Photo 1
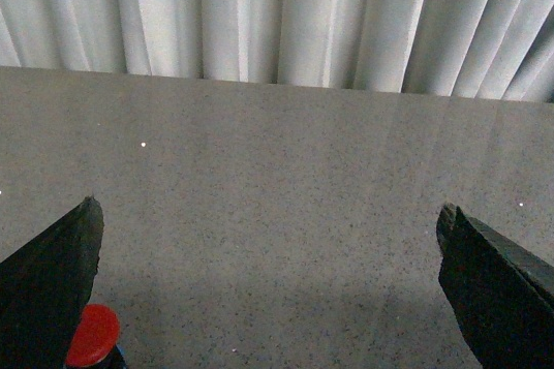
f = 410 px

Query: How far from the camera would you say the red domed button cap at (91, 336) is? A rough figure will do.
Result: Approx. 23 cm
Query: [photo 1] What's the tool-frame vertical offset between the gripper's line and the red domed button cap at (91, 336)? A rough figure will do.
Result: Down: 15 cm
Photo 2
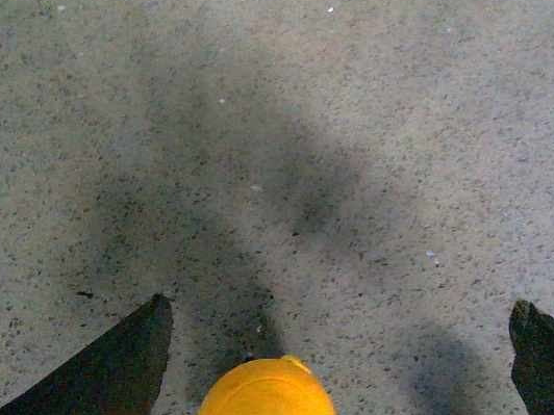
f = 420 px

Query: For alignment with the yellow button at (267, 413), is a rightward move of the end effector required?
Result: No
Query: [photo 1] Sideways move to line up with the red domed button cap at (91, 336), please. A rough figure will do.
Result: Left: 9 cm
